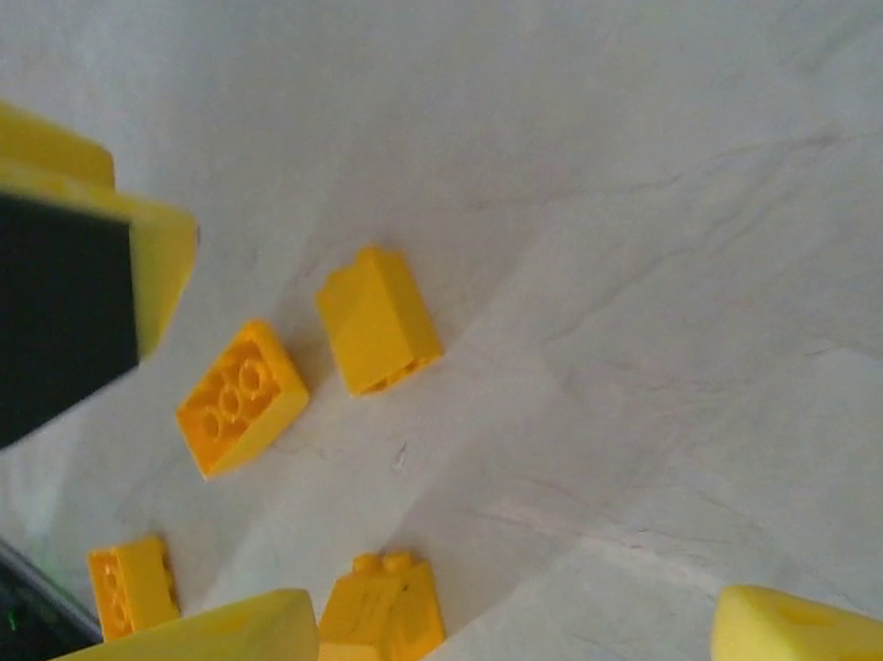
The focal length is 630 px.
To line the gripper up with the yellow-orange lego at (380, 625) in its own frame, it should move 4.1 centimeters left and 8.3 centimeters down.
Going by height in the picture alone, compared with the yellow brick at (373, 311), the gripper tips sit lower.
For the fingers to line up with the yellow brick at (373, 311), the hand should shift 4.3 centimeters left.
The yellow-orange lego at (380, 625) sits 12.0 centimeters from the gripper's fingertips.
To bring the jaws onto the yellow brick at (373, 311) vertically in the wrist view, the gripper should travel 0.5 centimeters up.
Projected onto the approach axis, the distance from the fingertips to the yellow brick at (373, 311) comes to 12.2 centimeters.
